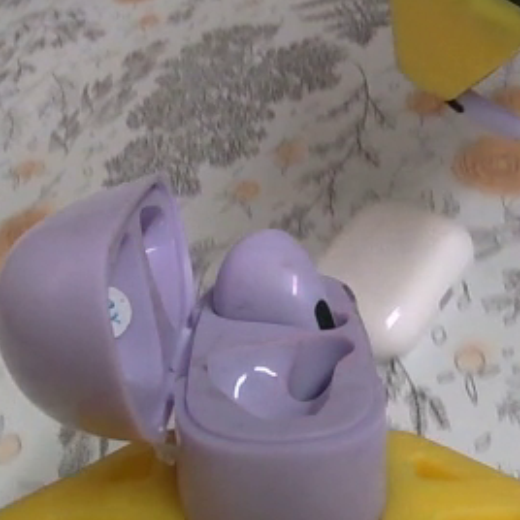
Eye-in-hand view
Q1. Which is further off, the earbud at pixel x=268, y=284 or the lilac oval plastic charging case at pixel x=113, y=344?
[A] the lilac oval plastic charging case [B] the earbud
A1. B

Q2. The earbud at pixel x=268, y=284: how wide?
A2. 1.3 cm.

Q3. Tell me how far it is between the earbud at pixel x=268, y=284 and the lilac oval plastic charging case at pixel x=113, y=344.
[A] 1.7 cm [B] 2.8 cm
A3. B

